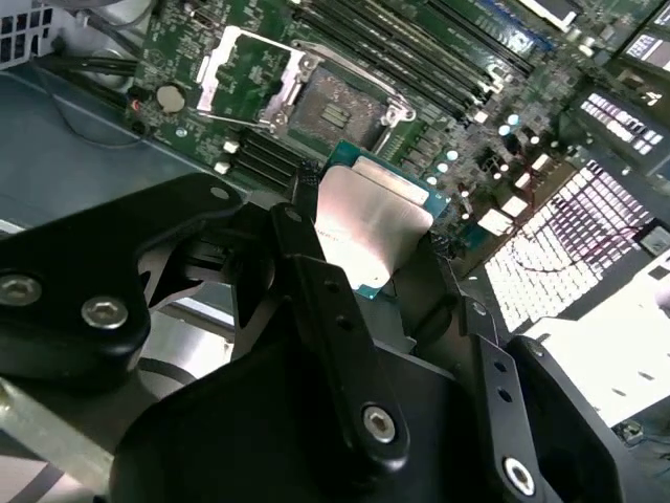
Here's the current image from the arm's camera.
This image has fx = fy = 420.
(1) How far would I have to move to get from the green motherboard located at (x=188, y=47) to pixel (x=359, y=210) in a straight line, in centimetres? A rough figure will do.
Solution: 22 cm
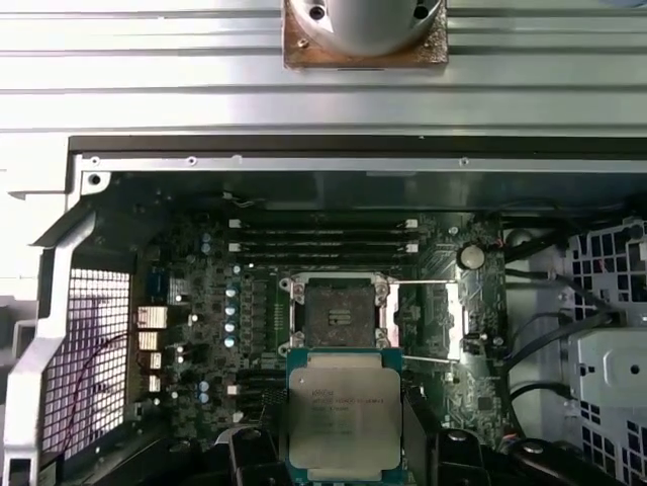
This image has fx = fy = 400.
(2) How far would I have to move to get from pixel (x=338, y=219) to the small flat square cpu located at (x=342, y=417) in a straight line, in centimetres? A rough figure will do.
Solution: 22 cm
